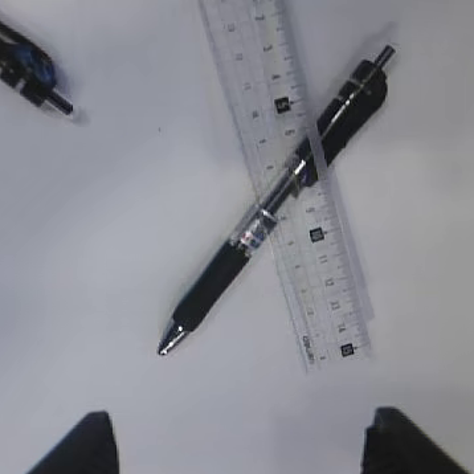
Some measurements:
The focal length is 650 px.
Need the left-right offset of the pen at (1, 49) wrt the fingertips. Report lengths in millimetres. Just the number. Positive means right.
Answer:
-74
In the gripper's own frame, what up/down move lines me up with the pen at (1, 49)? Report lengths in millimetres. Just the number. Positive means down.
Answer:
-57
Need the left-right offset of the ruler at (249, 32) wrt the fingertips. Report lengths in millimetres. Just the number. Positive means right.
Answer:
7
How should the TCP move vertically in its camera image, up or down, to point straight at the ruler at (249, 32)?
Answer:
up
